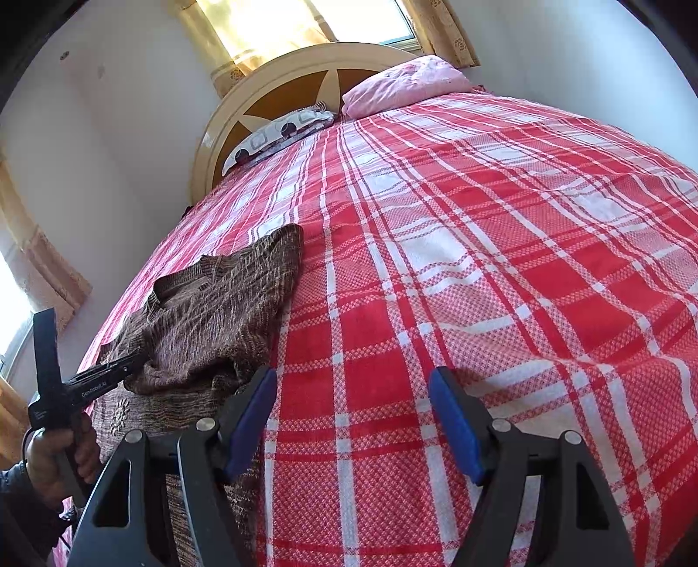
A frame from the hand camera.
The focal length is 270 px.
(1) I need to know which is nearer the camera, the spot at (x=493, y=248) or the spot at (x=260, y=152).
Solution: the spot at (x=493, y=248)
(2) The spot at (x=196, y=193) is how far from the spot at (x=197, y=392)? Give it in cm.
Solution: around 196.5 centimetres
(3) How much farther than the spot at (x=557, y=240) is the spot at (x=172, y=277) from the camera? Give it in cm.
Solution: around 23.7 centimetres
